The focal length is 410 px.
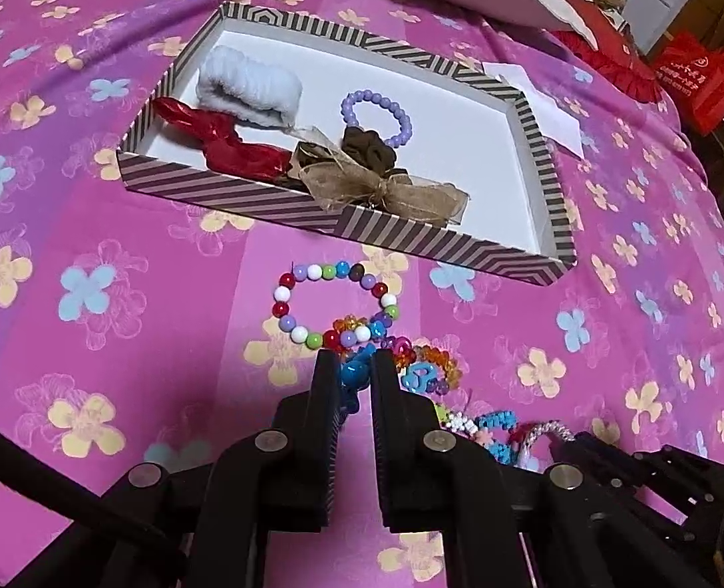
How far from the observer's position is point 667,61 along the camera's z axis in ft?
3.155

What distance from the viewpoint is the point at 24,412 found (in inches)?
6.29

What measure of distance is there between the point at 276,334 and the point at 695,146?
1.347 meters

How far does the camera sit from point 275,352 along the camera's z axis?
227mm

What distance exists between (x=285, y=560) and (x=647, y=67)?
3.404 feet

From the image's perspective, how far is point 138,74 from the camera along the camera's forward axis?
28.3 cm

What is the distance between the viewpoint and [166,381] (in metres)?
0.199

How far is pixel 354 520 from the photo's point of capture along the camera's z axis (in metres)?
0.198

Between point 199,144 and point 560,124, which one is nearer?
point 199,144

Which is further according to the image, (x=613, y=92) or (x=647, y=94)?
(x=647, y=94)

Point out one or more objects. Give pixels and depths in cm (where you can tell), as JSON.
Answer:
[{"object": "white fluffy scrunchie", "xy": [251, 86], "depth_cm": 26.1}, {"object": "multicoloured bracelet", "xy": [337, 302]}, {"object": "brown ribbon bow", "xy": [376, 189], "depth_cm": 24.6}, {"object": "lilac bead bracelet", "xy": [376, 116]}, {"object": "striped shallow box", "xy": [237, 205], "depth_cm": 24.5}, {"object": "blue beaded bracelet", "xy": [354, 375]}]

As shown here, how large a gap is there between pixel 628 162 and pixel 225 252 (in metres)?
0.569

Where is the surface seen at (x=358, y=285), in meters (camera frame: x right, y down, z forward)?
(-0.002, -0.006, 0.261)

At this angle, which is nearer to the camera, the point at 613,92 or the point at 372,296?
the point at 372,296

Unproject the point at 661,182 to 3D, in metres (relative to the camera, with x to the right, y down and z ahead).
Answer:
(0.491, -0.169, 0.518)

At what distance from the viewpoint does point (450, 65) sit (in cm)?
36.8

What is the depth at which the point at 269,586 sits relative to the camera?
6.61 inches
